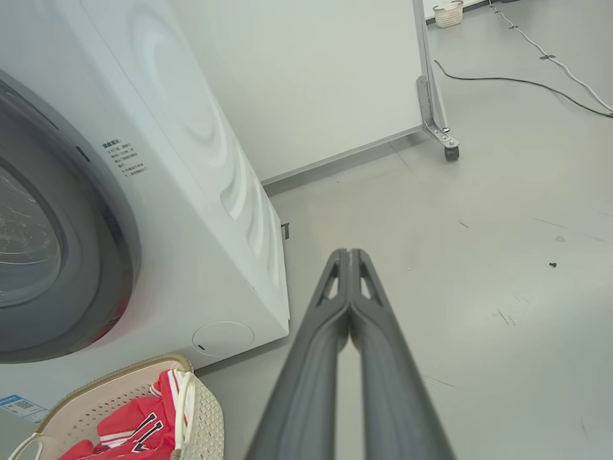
**Question:** What's the depth of pixel column 276, row 130 in this frame? [mm] Number only.
**Answer:** 1039

**Question:** What's the depth of pixel column 233, row 68 in this frame? [mm] Number only.
**Answer:** 927

**Question:** What's the depth of pixel column 1, row 93 in this frame? [mm] Number only.
**Answer:** 315

